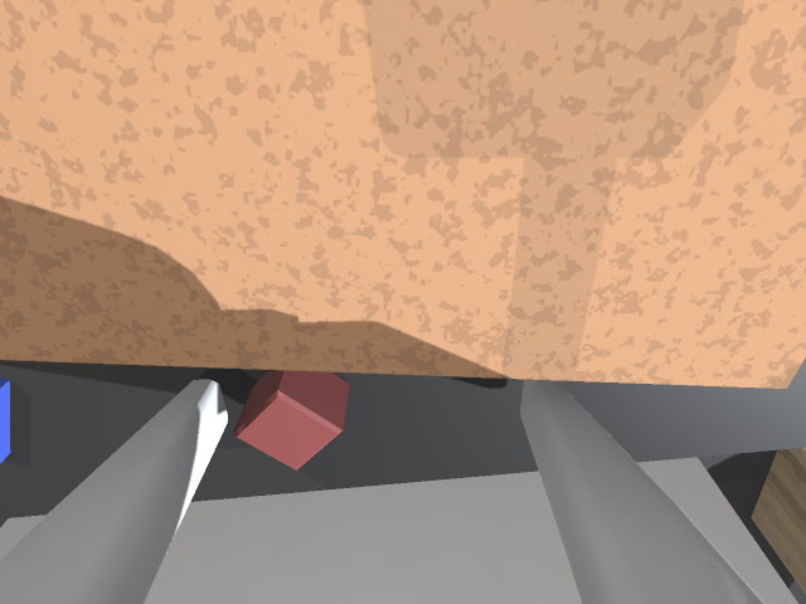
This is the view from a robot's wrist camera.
[request] Does the block seen at (294, 414) appear on the right-hand side relative to the gripper?
[reply] no
[request] Within 3 centimetres, is the end effector aimed at pixel (393, 417)?
[reply] yes
[request] How far do I shift left or right to line up with pixel (461, 471)? Reply in plain English.
[reply] 2.8 centimetres to the right, approximately.
[request] Which way is pixel (720, 442), left or right of the gripper jaws? Reply in plain English.
[reply] Easy: right.
[request] How much higher or lower than the tool line is pixel (720, 442), as seen by the wrist camera? Reply in plain English.
[reply] That's 2.7 centimetres down, gripper frame.
